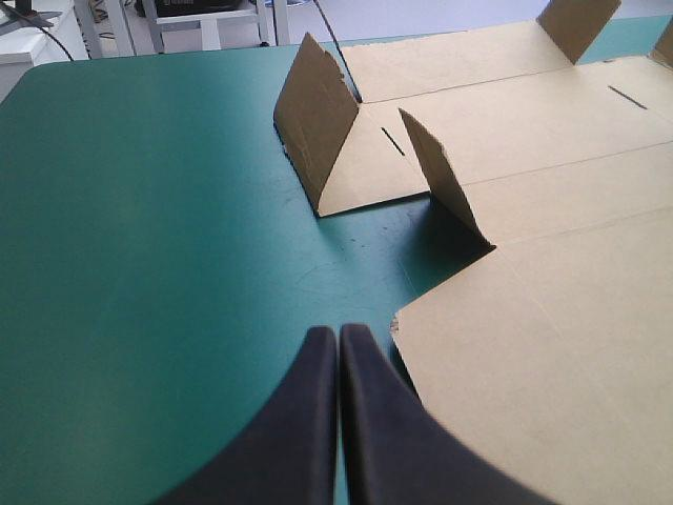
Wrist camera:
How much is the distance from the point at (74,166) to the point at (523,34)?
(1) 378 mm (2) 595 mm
(2)

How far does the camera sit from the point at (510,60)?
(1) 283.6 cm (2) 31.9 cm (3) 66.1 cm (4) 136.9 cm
(3)

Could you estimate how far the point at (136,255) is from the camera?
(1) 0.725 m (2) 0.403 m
(2)

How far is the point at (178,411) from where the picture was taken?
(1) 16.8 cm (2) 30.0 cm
(2)

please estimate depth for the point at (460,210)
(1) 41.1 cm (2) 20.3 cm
(1)

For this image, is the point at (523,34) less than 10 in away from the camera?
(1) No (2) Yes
(1)

